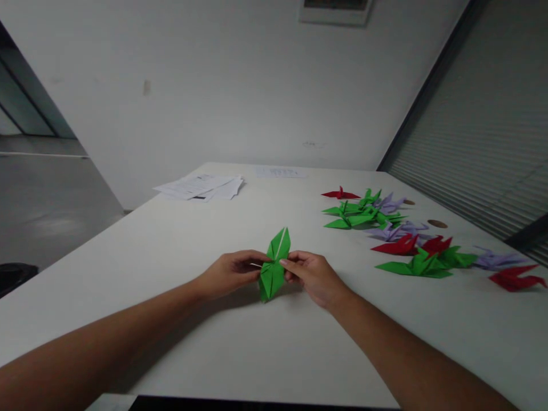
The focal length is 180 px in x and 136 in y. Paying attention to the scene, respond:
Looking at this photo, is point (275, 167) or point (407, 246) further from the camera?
point (275, 167)

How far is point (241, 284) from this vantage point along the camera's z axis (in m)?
0.30

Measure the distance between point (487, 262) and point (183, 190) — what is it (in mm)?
964

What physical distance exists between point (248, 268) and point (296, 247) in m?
0.18

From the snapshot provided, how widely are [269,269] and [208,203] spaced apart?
433 mm

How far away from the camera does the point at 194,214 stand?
582 mm

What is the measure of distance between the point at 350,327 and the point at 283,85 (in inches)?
57.51

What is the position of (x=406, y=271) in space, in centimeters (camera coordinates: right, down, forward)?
(30.8, 20.2, 42.4)

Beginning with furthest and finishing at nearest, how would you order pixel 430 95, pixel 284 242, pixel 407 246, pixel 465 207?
pixel 430 95
pixel 465 207
pixel 407 246
pixel 284 242

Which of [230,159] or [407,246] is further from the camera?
[230,159]

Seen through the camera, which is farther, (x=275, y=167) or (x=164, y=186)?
(x=275, y=167)

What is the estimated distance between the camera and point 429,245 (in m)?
0.49

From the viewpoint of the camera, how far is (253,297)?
340mm

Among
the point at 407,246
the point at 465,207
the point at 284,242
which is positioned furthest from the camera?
the point at 465,207

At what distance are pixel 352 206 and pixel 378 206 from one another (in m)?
0.10

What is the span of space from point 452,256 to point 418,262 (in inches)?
3.85

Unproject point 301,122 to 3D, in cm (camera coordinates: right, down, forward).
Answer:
(17.0, -70.4, 116.0)

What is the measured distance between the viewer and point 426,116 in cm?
94.1

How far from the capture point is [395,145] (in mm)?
1097

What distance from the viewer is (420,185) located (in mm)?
890

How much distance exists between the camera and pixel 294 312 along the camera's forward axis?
0.32 meters

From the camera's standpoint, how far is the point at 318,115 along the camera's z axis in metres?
1.14

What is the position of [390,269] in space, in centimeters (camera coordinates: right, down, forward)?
(27.1, 19.8, 42.6)
